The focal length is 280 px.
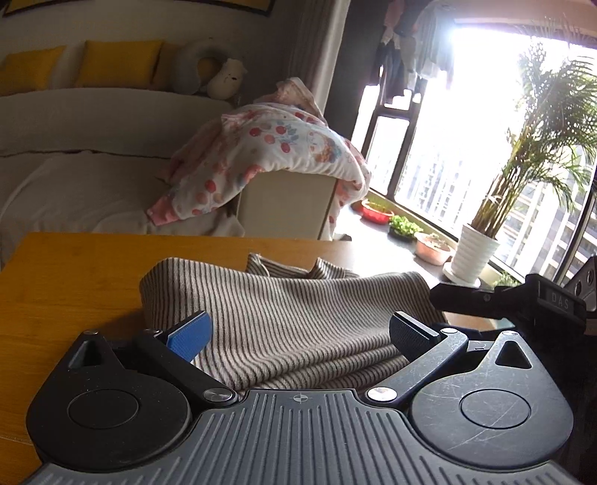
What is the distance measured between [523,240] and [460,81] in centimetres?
143.0

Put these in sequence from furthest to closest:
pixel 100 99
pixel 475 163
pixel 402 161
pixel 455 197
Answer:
pixel 402 161 → pixel 455 197 → pixel 475 163 → pixel 100 99

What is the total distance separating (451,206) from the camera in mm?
2284

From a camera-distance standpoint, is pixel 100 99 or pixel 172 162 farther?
pixel 100 99

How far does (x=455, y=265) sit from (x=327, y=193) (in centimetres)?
150.1

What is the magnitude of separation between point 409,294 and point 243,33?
1.407 meters

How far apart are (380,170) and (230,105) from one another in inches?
96.44

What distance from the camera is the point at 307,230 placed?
72.0cm

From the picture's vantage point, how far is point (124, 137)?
35.53 inches

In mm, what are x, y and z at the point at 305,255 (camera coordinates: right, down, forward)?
(9, 11, 382)

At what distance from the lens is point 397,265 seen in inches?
16.99

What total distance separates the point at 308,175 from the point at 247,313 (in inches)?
19.46

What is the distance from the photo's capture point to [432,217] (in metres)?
2.486

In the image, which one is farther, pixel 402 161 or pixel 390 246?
pixel 402 161

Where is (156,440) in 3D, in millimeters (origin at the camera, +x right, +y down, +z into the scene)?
(-29, 39, 41)

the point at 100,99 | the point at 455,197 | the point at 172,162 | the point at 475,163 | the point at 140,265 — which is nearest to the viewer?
the point at 140,265

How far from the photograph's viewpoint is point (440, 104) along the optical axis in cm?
219.2

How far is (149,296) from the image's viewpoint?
16.7cm

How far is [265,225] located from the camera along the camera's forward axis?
657mm

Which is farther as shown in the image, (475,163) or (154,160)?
(475,163)

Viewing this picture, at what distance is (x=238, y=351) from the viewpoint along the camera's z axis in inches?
6.29

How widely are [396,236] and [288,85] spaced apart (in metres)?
1.968

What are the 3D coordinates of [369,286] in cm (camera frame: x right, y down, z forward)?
(6.5, 3.6, 25.0)
